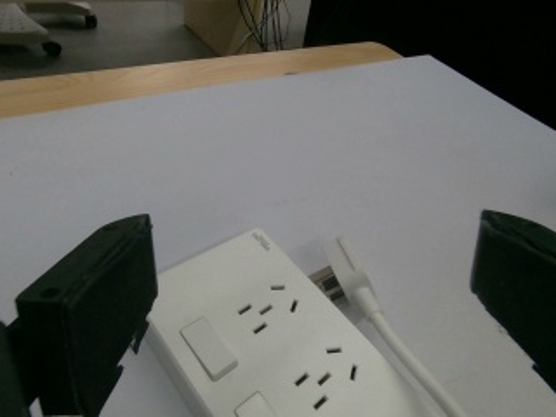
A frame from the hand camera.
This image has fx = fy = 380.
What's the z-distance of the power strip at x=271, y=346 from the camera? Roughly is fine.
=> The camera is separated from the power strip at x=271, y=346 by 7 inches.
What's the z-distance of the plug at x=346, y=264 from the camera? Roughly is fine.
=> The camera is separated from the plug at x=346, y=264 by 8 inches.
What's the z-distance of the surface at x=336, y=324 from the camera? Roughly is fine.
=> The camera is separated from the surface at x=336, y=324 by 8 inches.
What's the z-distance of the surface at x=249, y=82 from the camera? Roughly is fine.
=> The camera is separated from the surface at x=249, y=82 by 17 inches.
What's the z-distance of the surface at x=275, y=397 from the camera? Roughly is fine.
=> The camera is separated from the surface at x=275, y=397 by 7 inches.
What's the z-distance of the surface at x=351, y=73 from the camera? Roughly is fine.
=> The camera is separated from the surface at x=351, y=73 by 20 inches.
